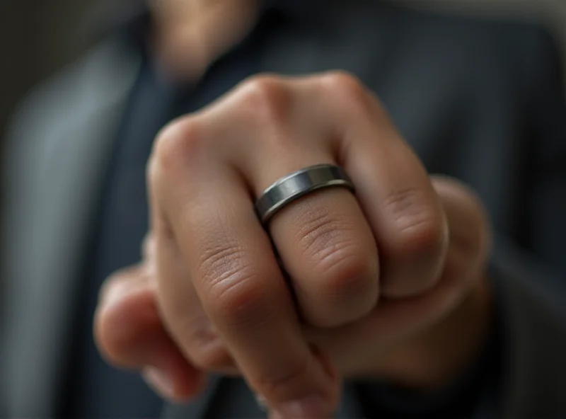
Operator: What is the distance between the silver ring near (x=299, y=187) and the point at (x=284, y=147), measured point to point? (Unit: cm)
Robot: 1.4 cm
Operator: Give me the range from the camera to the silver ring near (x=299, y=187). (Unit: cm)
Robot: 18.8 cm
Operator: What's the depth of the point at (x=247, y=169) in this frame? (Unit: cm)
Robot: 20.1 cm
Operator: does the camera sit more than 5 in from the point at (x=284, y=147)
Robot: yep
